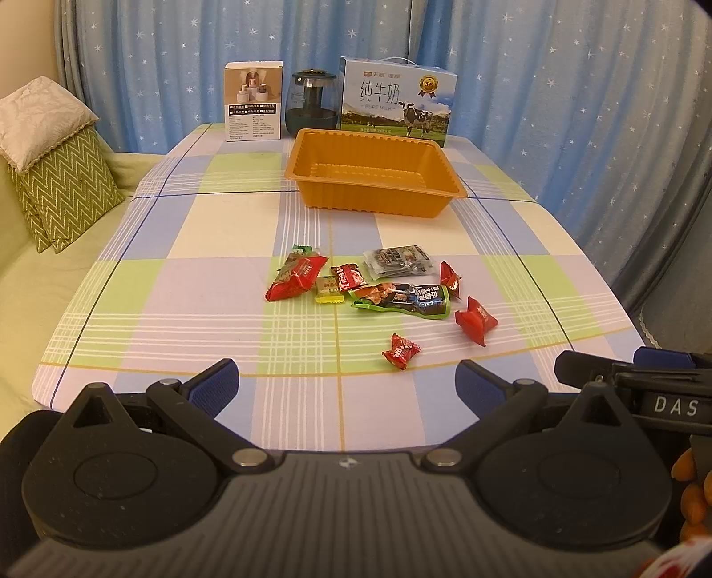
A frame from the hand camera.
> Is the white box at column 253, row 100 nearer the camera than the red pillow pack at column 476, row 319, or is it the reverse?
red pillow pack
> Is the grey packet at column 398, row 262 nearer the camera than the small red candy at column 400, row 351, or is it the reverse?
small red candy
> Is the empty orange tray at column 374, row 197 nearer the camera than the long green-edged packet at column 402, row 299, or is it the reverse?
long green-edged packet
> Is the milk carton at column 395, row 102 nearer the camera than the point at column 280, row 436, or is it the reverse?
point at column 280, row 436
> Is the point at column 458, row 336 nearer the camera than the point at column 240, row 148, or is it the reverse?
point at column 458, row 336
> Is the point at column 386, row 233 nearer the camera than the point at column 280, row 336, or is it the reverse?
point at column 280, row 336
